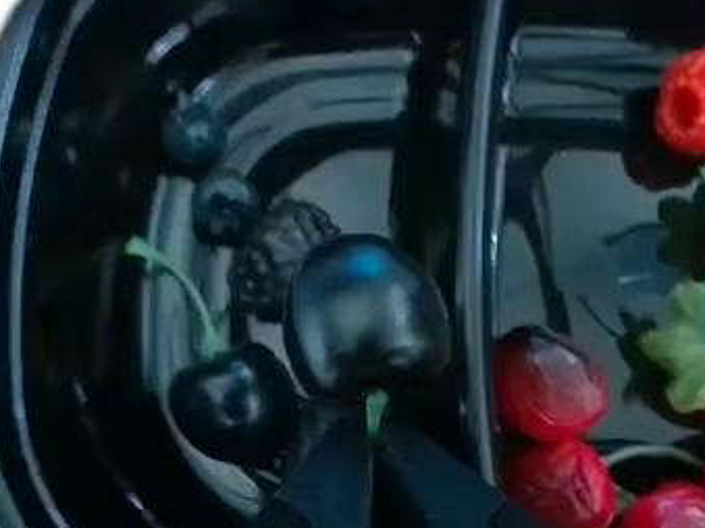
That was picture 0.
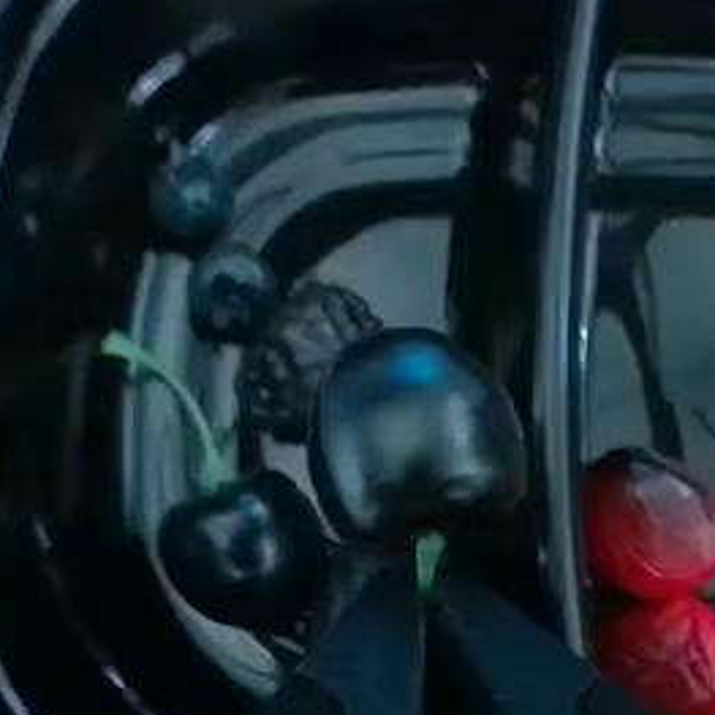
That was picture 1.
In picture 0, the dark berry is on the left.
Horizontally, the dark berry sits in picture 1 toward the left.
